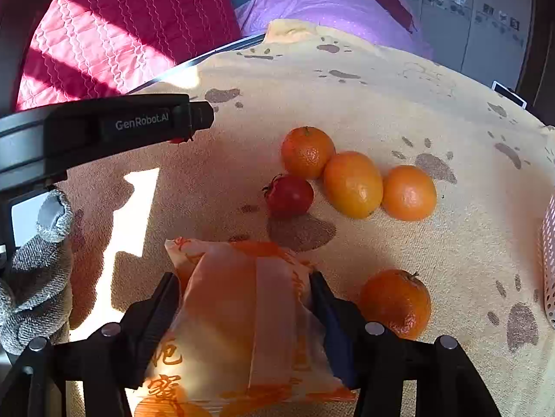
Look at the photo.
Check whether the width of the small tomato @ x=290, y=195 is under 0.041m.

Yes

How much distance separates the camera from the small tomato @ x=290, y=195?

16cm

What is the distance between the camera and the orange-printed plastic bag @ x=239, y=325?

8cm

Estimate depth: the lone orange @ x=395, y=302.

10cm

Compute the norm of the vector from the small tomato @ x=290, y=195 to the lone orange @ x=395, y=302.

9cm

